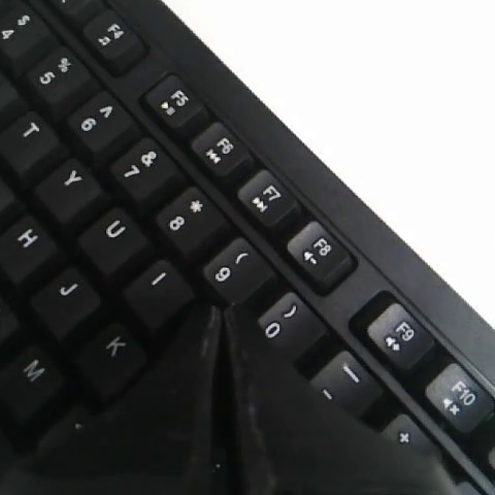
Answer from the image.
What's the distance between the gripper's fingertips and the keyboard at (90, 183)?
The gap is 6.1 centimetres.
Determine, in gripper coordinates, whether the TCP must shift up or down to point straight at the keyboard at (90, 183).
Move up.
